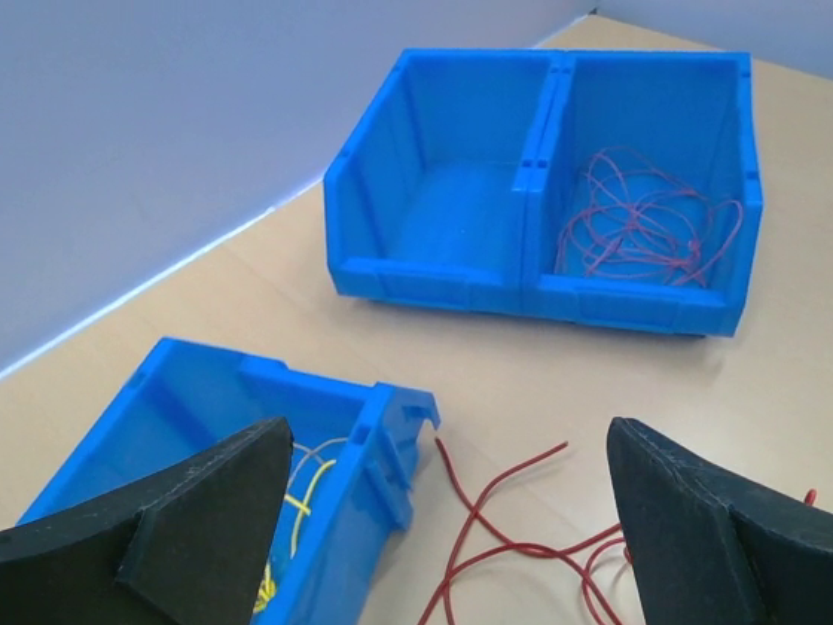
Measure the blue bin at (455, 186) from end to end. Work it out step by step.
Real size ≈ 29.8 cm
Endpoints: (324, 189), (760, 194)
Size in pixels = √((760 - 324)² + (194 - 189)²) = 436 px
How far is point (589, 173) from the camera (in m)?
0.560
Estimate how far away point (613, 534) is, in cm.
35.7
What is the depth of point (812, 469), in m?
0.368
